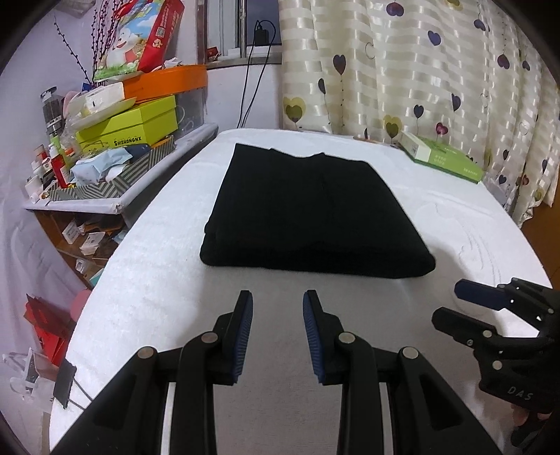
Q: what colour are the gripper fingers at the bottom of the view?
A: black
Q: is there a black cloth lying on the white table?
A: Yes, there's a black cloth on the table.
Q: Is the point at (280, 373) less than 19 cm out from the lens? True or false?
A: True.
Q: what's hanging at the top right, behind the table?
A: It's a curtain with a heart pattern.
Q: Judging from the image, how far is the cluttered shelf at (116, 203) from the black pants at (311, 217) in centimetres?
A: 32 cm.
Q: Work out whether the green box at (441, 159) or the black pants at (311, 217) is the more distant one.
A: The green box.
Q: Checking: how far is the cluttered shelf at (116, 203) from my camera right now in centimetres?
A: 29 cm.
